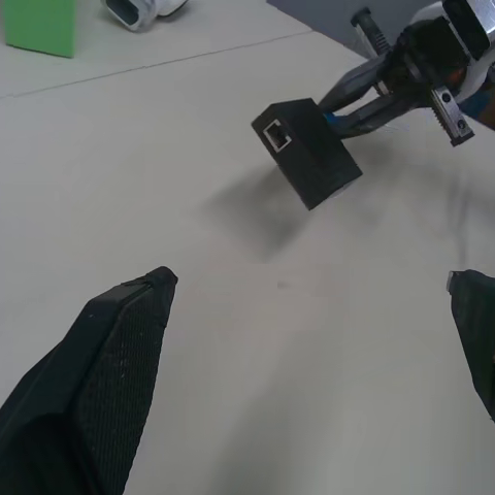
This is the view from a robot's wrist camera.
Range to the box, in centimetres? Use a full sentence. From where the picture was taken, the box is about 21.9 cm away.
With the gripper opened to 10 cm, will the box fit between the fingers? (Y/N) Y
